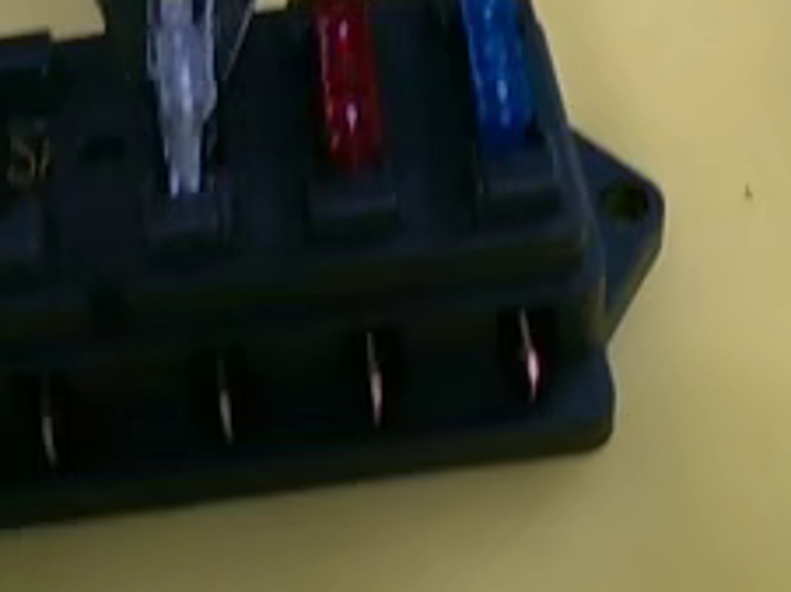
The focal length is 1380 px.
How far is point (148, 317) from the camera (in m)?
0.131
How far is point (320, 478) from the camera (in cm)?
14.1
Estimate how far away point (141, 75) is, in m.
0.134
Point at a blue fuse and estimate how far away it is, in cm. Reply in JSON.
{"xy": [484, 1], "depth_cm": 14.1}
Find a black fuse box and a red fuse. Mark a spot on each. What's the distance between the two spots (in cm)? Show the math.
Black fuse box: pixel (390, 285), depth ≈ 13.1 cm
Red fuse: pixel (351, 117), depth ≈ 13.4 cm
Offset across the image ≈ 1.7 cm
Depth offset = 13.4 - 13.1 = 0.3 cm
Total distance = sqrt(offset across the image^2 + depth offset^2) = sqrt(1.7^2 + 0.3^2) = 1.7 cm
